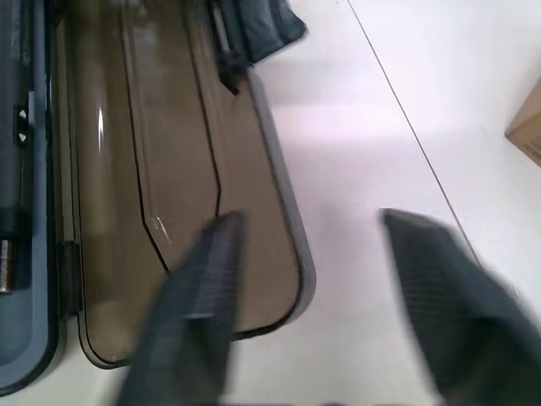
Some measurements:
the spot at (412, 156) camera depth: 0.230m.
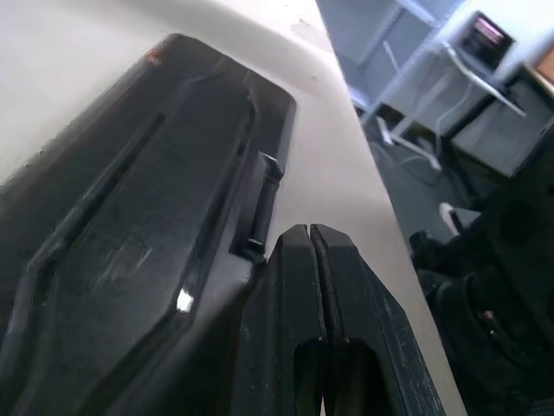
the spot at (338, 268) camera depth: 0.069m.
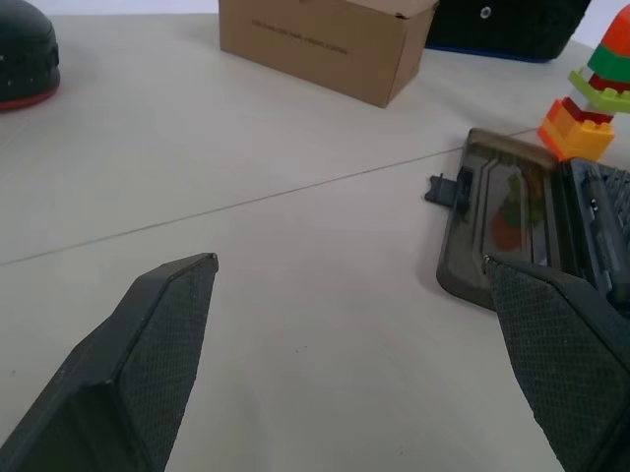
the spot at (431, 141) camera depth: 0.358m.
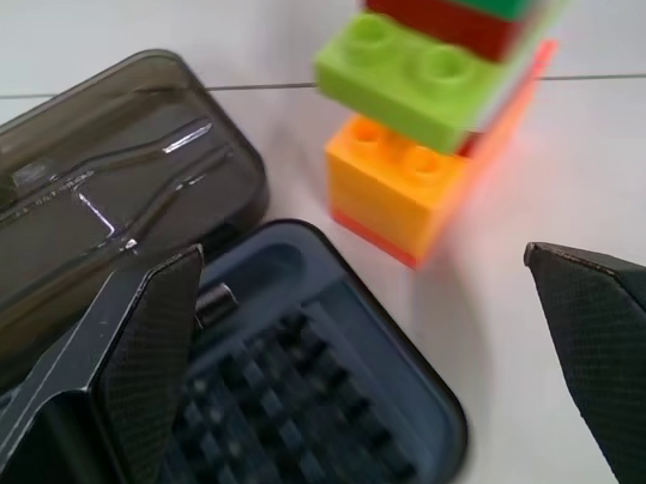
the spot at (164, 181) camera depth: 0.157m.
